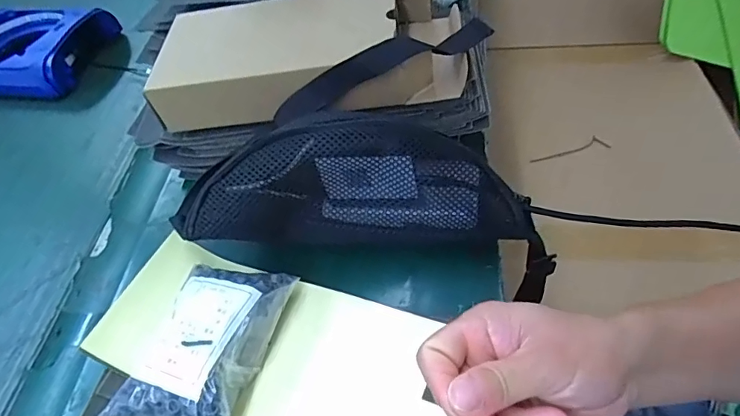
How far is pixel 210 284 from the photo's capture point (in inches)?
15.38

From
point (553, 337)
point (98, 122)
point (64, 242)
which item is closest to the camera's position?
point (553, 337)

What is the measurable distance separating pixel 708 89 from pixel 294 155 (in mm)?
800

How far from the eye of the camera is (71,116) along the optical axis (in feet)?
2.181

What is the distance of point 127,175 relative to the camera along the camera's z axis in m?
0.558

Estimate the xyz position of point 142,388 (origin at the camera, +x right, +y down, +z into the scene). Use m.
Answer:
(-0.157, 0.125, 0.350)

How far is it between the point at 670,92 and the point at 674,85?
0.013 meters

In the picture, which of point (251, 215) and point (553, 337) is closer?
point (553, 337)

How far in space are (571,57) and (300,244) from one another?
2.147 ft

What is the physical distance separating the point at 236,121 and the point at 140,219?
0.488ft

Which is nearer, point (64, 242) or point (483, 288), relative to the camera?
point (483, 288)

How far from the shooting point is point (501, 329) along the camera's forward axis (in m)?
0.256

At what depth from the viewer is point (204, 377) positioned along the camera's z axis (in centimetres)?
33.8

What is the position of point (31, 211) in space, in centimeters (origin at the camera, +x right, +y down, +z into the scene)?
(-37.0, 0.3, 55.4)

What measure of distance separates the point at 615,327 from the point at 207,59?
464 millimetres

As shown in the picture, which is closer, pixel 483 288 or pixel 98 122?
pixel 483 288

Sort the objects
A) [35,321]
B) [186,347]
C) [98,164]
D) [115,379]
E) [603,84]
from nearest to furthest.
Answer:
[186,347]
[115,379]
[35,321]
[98,164]
[603,84]

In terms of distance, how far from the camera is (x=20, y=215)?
1.813ft

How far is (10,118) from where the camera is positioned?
700 millimetres

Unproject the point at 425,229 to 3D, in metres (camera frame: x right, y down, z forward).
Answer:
(0.047, 0.018, 0.415)

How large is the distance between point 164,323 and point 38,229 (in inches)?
10.40

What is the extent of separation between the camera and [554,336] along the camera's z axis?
24.8cm

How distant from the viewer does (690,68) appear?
80.2 cm
